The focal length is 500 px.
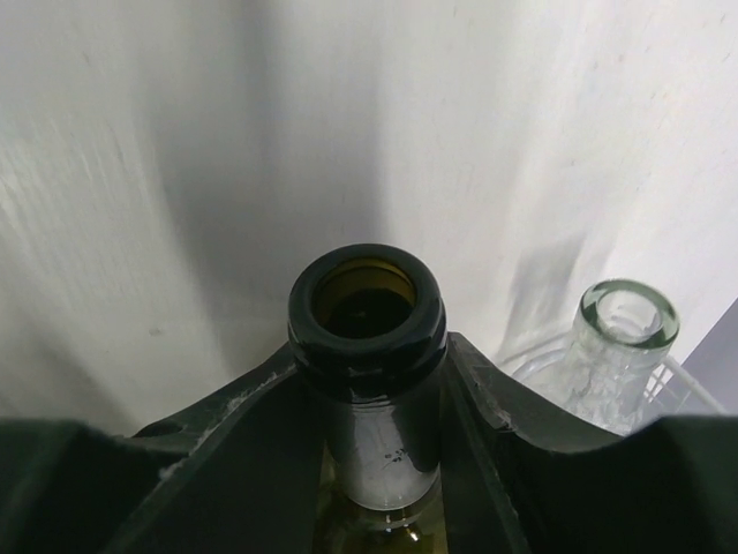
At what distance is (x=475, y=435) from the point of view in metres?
0.080

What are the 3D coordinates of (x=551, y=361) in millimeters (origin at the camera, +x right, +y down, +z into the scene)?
(90, 42, 242)

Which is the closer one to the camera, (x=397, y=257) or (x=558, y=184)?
(x=397, y=257)

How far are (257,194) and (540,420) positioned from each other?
7.9 centimetres

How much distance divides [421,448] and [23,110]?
0.330ft

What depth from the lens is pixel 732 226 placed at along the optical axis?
0.750ft

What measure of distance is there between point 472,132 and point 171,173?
74 millimetres

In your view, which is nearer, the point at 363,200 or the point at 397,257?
the point at 397,257

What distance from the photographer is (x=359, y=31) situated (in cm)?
10.0

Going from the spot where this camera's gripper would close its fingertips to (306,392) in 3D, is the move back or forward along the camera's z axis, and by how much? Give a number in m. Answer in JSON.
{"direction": "back", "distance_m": 0.047}

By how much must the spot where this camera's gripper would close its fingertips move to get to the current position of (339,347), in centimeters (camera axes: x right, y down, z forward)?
(-0.9, -0.6, -6.5)

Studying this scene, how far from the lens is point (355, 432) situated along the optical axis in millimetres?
99

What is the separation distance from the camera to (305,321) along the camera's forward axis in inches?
3.53

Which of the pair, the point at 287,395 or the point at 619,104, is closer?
the point at 287,395

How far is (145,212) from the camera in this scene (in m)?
0.110

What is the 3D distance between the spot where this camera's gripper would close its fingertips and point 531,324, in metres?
0.095

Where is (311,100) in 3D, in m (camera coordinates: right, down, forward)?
(-0.012, -0.038, 0.107)

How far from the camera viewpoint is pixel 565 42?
0.121 m

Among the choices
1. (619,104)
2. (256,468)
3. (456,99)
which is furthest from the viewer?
(619,104)

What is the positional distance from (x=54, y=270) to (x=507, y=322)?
0.160 meters

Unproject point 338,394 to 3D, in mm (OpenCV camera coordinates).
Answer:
(-5, 21, 90)

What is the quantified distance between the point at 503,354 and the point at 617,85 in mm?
126

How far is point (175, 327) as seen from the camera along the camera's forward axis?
13.6cm

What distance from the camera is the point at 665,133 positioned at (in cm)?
16.1

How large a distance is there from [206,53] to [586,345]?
0.138 meters

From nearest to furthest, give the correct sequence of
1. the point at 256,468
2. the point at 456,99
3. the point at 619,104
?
the point at 256,468
the point at 456,99
the point at 619,104

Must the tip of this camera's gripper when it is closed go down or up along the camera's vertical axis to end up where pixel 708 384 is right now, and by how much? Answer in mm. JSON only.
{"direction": "down", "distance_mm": 67}
